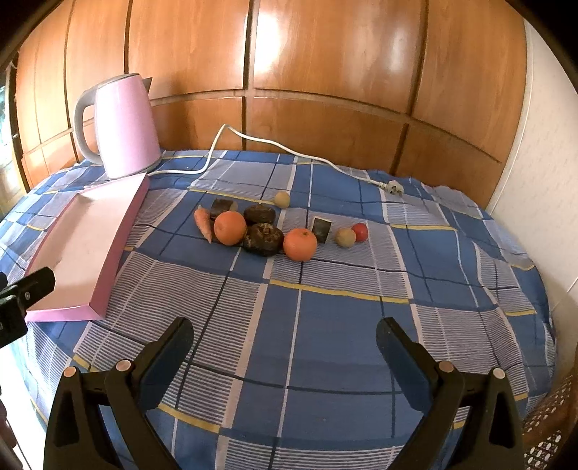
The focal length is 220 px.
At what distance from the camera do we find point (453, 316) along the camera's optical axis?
21.1 cm

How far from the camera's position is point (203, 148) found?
1.712 ft

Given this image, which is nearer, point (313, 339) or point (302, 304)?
point (313, 339)

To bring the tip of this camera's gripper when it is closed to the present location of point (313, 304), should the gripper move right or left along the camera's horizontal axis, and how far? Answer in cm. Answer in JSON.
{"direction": "right", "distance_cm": 2.7}

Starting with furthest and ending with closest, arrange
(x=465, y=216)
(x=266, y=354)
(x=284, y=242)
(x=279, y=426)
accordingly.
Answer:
(x=465, y=216) > (x=284, y=242) > (x=266, y=354) > (x=279, y=426)

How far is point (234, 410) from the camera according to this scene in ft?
0.432

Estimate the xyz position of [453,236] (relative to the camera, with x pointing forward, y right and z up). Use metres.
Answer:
(0.298, 0.287, 0.027)

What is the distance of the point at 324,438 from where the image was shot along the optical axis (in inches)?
4.75

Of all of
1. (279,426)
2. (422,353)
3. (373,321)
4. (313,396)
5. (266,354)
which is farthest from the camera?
(373,321)

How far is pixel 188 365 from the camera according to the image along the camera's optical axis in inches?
5.98

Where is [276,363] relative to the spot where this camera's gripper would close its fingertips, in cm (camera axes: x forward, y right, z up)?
(3.8, -0.8, -5.5)

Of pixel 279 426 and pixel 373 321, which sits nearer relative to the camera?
pixel 279 426

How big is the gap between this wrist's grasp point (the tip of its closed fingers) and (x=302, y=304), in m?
0.091

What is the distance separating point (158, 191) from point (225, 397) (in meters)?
0.352

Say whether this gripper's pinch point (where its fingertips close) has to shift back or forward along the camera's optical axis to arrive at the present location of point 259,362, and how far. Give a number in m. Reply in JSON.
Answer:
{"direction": "forward", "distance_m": 0.037}

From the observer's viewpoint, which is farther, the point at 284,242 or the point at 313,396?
the point at 284,242

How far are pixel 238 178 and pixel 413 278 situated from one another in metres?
0.341

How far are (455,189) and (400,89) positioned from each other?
0.330 meters

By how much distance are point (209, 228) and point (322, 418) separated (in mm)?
246

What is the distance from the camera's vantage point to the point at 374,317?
0.210m

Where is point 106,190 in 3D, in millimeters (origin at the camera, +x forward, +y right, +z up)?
(328, -358, 125)

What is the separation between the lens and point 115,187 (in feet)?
1.090

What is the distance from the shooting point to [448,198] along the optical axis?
45.8 centimetres

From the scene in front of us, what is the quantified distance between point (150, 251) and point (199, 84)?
446mm

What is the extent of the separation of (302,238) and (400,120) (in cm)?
42.7

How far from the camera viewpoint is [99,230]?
0.261 metres

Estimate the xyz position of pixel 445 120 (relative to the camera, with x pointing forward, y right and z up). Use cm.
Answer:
(37.1, 40.4, 33.0)
